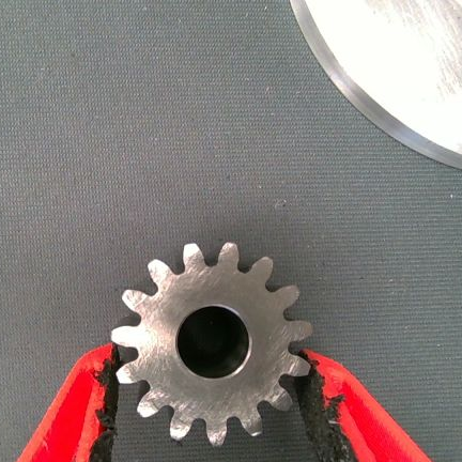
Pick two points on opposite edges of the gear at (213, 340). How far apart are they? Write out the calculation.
Physical size ≈ 4.0 cm
Edges: (139, 412), (267, 289)
Size in pixels = sqrt((267 - 139)^2 + (412 - 289)^2) = 178 px
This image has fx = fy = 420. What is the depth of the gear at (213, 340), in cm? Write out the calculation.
Depth = focal length * physical size / size in pixels = 420 * 4.0 / 178 = 9.4 cm
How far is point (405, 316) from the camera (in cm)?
11.1
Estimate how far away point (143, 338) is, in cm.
9.5
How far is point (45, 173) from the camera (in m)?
0.108
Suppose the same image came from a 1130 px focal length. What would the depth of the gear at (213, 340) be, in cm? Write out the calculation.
Depth = focal length * physical size / size in pixels = 1130 * 4.0 / 178 = 25.4 cm
